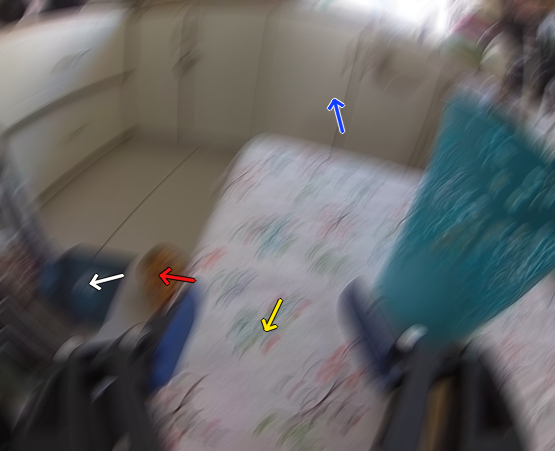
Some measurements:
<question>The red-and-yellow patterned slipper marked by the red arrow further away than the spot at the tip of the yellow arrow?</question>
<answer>Yes.</answer>
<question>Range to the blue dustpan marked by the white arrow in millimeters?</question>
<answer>532 mm.</answer>
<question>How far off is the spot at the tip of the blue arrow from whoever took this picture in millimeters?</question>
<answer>907 mm.</answer>
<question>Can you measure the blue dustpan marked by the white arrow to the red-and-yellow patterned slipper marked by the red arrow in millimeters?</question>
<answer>259 mm.</answer>
